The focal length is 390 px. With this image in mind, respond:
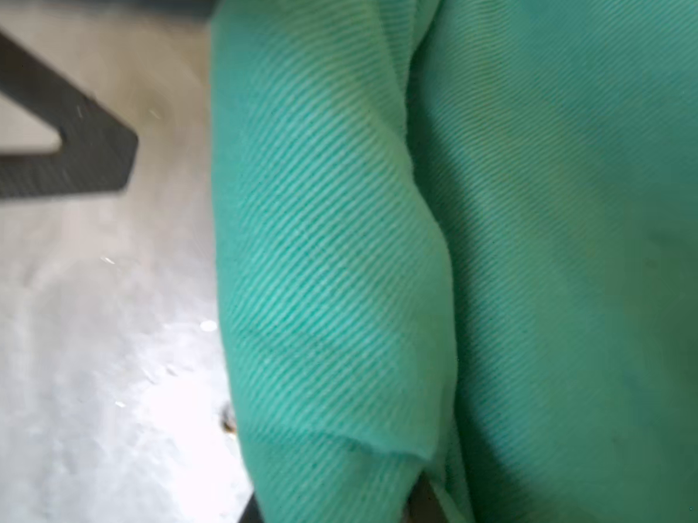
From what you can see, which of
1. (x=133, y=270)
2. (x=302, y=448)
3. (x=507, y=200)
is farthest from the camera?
(x=133, y=270)

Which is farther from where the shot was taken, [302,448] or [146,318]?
[146,318]

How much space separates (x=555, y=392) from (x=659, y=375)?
31mm

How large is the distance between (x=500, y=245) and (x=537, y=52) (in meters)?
0.053

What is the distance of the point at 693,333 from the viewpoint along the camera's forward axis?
11.0 centimetres

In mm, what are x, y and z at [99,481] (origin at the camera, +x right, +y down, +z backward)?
(-72, 59, -114)

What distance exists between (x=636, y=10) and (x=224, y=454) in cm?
16.1

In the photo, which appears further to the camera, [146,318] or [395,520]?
[146,318]

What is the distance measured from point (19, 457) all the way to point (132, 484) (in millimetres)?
38

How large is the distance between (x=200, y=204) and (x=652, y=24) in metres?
0.139

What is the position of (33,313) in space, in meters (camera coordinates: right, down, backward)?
(-0.103, 0.016, -0.124)

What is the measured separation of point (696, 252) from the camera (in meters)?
0.111

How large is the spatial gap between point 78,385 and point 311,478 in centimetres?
9.6

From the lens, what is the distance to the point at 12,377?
0.397ft

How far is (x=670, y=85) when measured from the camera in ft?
0.359

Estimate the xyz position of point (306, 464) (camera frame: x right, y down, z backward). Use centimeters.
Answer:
(-0.7, 2.9, -6.3)

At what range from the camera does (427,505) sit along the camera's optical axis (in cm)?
6.8

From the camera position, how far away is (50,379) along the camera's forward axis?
12.0 cm

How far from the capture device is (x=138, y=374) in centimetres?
11.8

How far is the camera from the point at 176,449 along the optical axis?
0.370 feet

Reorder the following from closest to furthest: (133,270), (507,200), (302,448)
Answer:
(302,448) → (507,200) → (133,270)

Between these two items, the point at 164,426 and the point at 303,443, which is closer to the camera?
the point at 303,443

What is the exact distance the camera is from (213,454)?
112 millimetres
